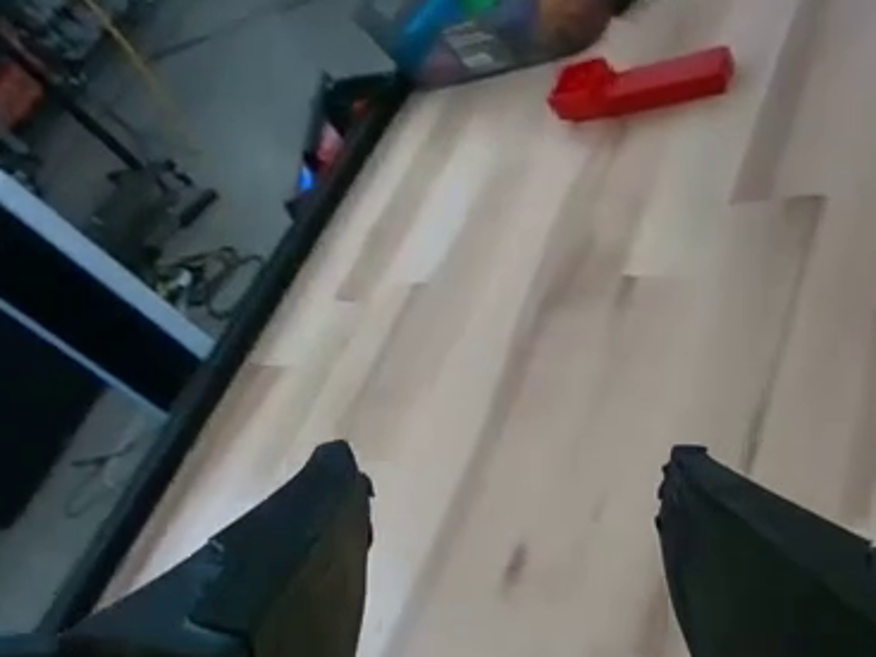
Operator: What advance is still needed to bring the fingertips level with the red bar at (x=640, y=82)?
A) 38 cm B) 19 cm
Robot: A
Operator: Give the two-axis move, ignoring depth, that centers the gripper on the red bar at (x=640, y=82).
A) right by 10 cm, down by 5 cm B) left by 10 cm, up by 5 cm C) right by 10 cm, up by 5 cm D) left by 10 cm, down by 5 cm
Robot: C
